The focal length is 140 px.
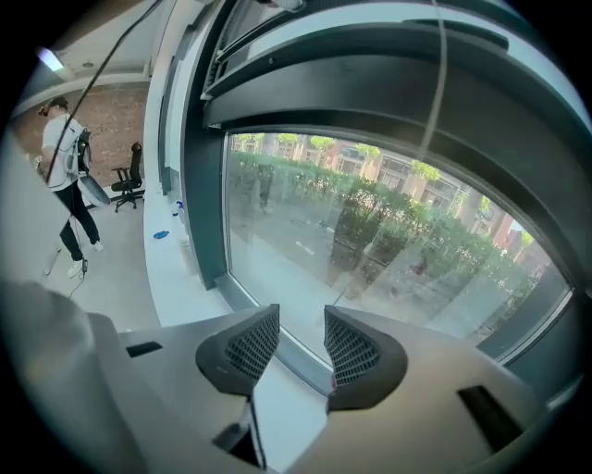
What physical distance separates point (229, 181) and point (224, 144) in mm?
110

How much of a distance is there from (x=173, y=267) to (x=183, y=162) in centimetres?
48.5

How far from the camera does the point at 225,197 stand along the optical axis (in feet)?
1.35

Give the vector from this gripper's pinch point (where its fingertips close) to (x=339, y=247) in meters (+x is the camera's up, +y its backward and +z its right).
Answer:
(0.033, -0.155, 0.087)

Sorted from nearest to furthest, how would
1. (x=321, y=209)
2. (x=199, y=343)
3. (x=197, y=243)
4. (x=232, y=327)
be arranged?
(x=199, y=343) < (x=232, y=327) < (x=321, y=209) < (x=197, y=243)

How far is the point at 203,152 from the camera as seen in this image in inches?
11.74

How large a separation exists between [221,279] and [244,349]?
0.52 m

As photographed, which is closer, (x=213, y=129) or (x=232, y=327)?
(x=232, y=327)

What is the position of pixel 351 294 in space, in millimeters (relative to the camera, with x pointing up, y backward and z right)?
(-121, -272, 113)

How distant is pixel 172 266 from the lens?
50.6cm

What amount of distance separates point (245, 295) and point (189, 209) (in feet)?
1.13

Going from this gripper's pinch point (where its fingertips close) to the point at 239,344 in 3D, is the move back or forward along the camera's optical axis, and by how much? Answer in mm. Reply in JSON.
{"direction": "back", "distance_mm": 40}

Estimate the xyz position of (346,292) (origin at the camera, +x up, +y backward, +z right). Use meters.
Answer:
(-0.117, -0.278, 0.102)

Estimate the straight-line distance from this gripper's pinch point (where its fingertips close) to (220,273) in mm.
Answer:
512

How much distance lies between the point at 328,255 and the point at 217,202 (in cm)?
36.9

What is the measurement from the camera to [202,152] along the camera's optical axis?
29.5 centimetres

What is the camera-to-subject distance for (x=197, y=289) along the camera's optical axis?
1.513 ft

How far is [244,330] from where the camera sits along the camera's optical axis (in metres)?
0.07

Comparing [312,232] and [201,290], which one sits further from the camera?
[201,290]

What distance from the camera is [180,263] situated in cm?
52.8

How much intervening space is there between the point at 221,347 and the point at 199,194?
16.58 inches

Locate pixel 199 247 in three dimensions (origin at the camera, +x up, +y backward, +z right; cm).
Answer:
(-3.4, -40.4, -32.6)

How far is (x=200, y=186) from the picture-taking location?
0.34 m

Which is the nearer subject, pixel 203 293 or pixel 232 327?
pixel 232 327

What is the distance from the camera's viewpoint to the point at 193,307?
406 millimetres

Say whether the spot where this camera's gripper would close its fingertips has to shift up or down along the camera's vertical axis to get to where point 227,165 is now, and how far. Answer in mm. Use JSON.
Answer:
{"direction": "up", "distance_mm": 266}

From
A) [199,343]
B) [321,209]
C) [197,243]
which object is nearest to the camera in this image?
[199,343]
